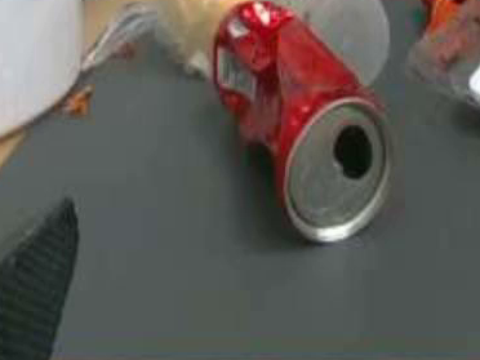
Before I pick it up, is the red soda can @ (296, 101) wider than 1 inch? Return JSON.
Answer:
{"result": true}
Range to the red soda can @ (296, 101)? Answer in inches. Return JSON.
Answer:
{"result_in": 10.7}
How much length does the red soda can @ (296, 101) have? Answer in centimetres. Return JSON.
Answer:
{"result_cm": 13.4}
